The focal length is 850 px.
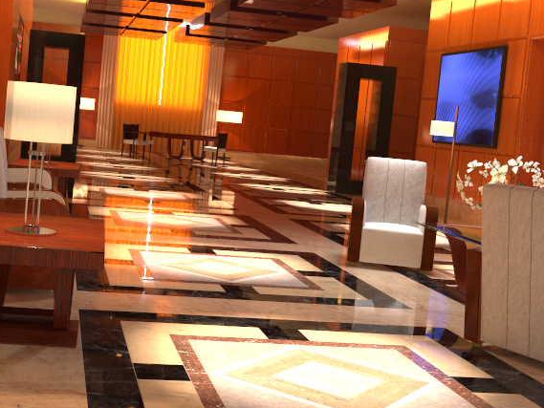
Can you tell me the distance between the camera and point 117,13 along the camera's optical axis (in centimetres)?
1828

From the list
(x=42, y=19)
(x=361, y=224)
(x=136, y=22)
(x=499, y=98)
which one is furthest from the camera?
(x=42, y=19)

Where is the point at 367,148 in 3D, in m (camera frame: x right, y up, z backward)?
(1.86, 1.09, -16.82)

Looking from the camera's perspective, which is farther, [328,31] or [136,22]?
[328,31]

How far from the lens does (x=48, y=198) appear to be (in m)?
5.11

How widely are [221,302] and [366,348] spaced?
115cm

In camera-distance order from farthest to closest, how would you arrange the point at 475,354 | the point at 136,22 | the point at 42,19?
the point at 42,19 > the point at 136,22 > the point at 475,354

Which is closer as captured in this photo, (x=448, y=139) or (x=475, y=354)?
(x=475, y=354)

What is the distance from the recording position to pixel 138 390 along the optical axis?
359 cm

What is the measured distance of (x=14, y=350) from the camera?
155 inches

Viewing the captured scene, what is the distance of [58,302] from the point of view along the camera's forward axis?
394cm

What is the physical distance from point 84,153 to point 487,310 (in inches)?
723

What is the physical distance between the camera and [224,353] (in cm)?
432

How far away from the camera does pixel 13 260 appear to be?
3683 millimetres

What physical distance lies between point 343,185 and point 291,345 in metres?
11.9

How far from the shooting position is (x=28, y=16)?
1717cm

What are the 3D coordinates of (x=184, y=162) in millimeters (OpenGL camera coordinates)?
(-2283, 1079, -22106)

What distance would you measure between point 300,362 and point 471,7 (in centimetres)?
1016

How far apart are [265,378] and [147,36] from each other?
1973 cm

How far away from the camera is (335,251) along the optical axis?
27.5ft

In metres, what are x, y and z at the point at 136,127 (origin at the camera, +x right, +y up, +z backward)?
(-3.80, 2.14, -23.44)

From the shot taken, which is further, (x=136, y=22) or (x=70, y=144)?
(x=136, y=22)

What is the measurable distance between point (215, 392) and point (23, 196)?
2.54 meters
